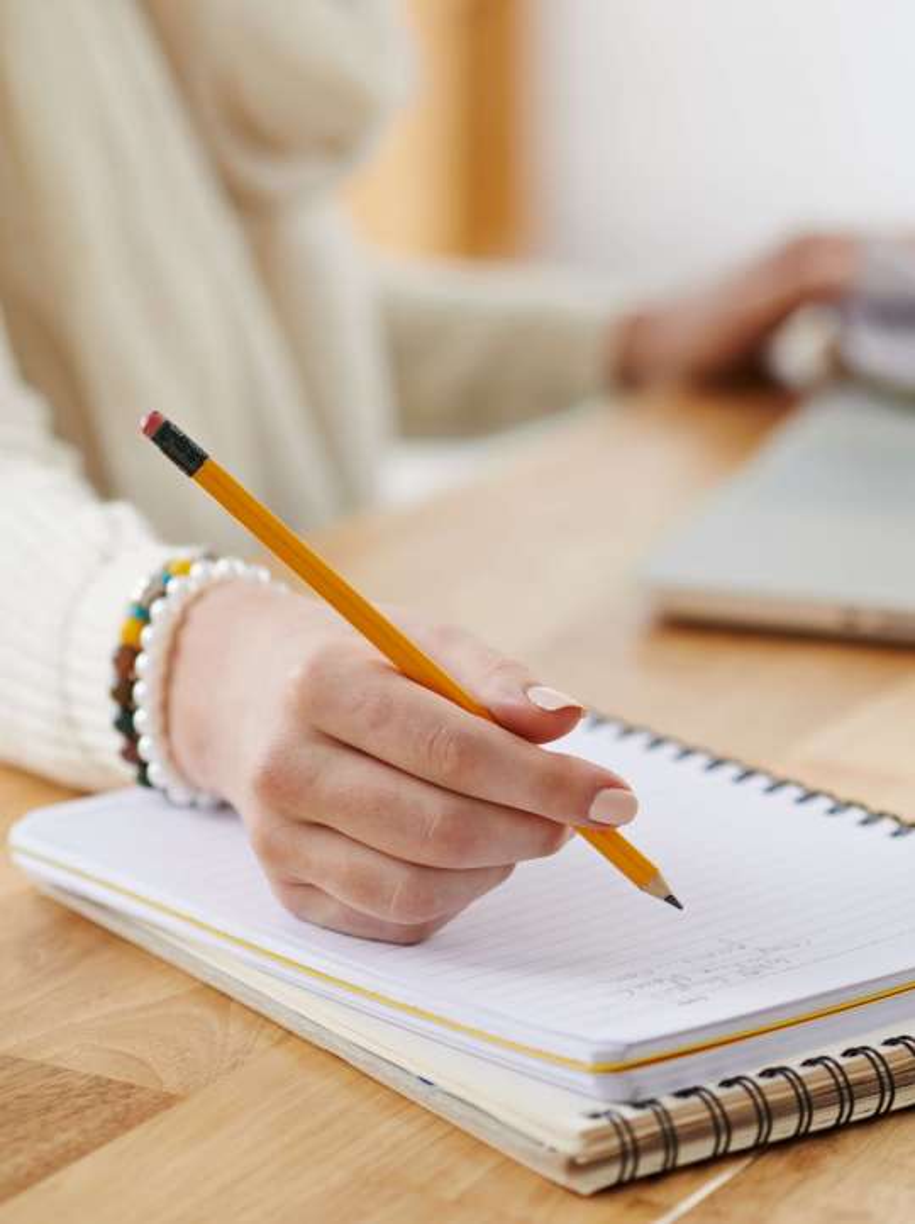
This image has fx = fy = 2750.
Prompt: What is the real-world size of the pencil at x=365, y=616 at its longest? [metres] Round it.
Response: 0.17 metres.

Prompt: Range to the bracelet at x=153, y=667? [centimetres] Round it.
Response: 75 centimetres.

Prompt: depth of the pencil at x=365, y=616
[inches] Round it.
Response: 26 inches.

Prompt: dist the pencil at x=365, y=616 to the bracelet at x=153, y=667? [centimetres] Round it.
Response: 12 centimetres.

